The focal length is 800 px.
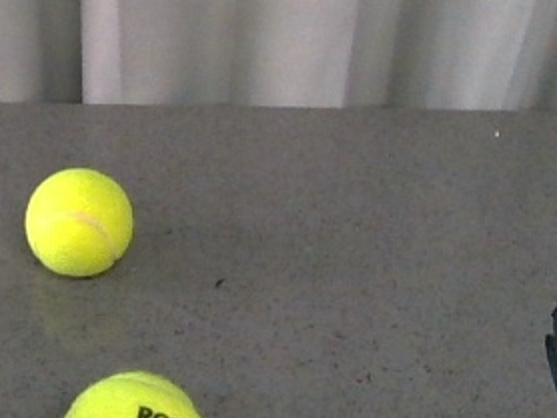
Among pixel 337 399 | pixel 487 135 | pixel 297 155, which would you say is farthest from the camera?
pixel 487 135

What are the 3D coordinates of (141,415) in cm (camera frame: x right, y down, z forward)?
(-5.9, 8.7, 34.5)

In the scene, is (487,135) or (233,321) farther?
(487,135)

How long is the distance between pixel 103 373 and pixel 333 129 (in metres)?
0.328

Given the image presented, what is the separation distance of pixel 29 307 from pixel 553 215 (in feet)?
1.242

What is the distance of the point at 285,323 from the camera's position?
19.50 inches

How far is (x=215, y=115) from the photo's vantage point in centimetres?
69.2

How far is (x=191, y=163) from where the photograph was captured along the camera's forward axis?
2.051ft

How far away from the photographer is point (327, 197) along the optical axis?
606 millimetres

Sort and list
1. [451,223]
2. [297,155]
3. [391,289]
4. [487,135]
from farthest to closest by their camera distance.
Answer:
[487,135]
[297,155]
[451,223]
[391,289]

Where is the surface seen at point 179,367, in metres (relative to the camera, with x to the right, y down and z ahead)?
(-0.056, 0.088, 0.455)

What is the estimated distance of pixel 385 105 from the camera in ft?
2.515

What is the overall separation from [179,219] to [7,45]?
0.230 m

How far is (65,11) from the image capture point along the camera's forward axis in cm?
66.1

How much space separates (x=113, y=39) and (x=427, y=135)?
0.276 meters

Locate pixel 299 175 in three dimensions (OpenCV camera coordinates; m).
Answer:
(0.015, -0.027, 0.628)

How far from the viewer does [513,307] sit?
1.744 ft

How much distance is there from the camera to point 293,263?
0.541m

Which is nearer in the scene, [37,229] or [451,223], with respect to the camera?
[37,229]

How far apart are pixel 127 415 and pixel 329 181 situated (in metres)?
0.319

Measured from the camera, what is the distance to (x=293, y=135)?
675mm

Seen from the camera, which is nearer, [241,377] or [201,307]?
[241,377]

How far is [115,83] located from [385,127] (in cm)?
23.4
